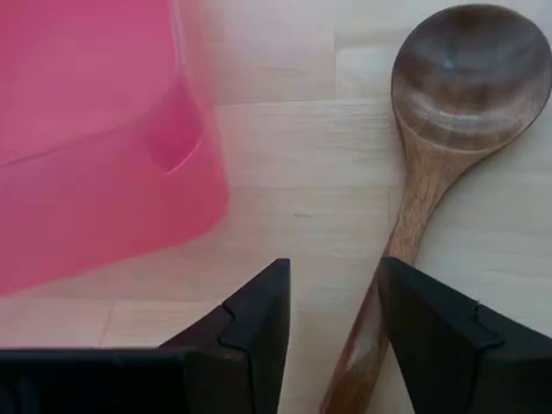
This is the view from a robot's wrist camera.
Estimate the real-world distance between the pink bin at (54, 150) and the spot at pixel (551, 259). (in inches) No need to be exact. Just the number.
8
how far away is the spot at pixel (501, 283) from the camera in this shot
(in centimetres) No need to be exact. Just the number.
11
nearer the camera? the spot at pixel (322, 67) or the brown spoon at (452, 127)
brown spoon at (452, 127)
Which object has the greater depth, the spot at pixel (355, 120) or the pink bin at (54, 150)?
pink bin at (54, 150)
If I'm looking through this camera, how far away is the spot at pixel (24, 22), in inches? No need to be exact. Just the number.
9
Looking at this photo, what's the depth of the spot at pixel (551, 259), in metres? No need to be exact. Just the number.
0.11
